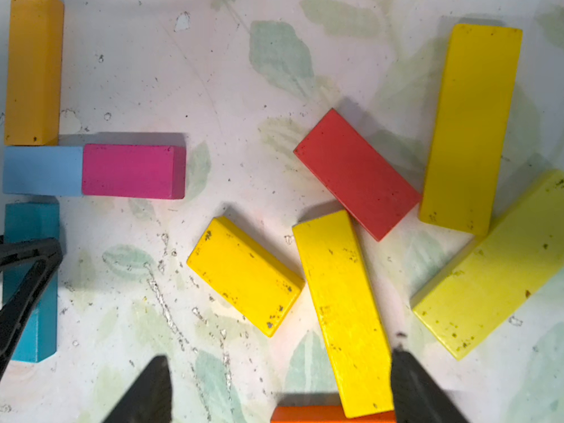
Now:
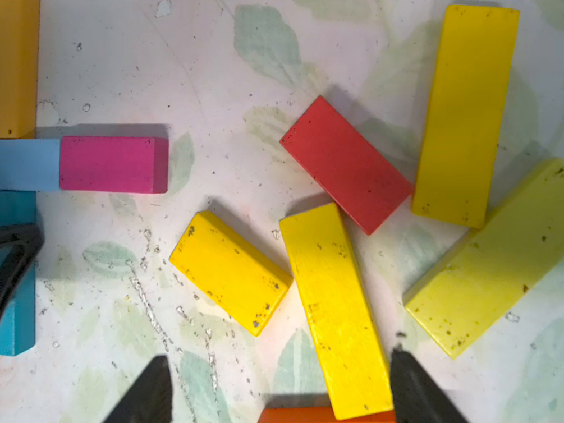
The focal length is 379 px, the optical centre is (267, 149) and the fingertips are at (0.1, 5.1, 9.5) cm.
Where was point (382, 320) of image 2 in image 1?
[390, 323]
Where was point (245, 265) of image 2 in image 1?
[259, 269]
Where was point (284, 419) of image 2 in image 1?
[296, 417]
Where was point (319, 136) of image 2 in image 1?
[331, 146]
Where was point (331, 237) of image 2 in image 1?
[342, 242]
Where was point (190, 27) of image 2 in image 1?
[207, 41]
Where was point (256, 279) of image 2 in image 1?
[270, 282]
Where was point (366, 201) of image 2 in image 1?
[375, 208]
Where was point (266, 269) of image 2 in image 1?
[279, 272]
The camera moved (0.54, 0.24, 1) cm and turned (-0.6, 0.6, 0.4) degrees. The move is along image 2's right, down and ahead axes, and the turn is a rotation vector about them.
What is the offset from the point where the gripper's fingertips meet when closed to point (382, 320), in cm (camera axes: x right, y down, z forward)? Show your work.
Same point in image 1: (390, 323)
Lens distortion: small
Without the rotation = (390, 323) rotated by (0.6, -0.6, -0.4) degrees = (386, 317)
Parallax in x = 386 - 382 = 4 px, too small to triangulate
Depth ≈ 18.5 cm
Right of the camera ≈ 5.6 cm
Down from the camera ≈ 7.8 cm
From the fingertips = (right, down, depth) - fingertips = (5.6, 7.8, 18.5) - (0.1, 5.1, 9.5) = (5.5, 2.7, 9.0) cm
If I closed now, would that point be between the fingertips? no
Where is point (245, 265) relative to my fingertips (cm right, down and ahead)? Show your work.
Same point in image 1: (259, 269)
Lens distortion: small
Without the rotation = (259, 269) rotated by (0.6, -0.6, -0.4) degrees = (256, 265)
Parallax in x = 256 - 245 = 11 px
Pixels from centre = 256 - 267 = -11 px
Depth = (focal length × move right - pixels from centre × move ahead) / parallax = (379 × 0.54 - (-11) × 1) / 11 = (204.66 - (-11)) / 11 = 215.66 / 11 = 19.6 cm
Right of the camera ≈ -1.2 cm
Down from the camera ≈ 5.6 cm
From the fingertips = (right, down, depth) - fingertips = (-1.2, 5.6, 19.6) - (0.1, 5.1, 9.5) = (-1.3, 0.5, 10.1) cm
If I closed now, would that point be between the fingertips? no
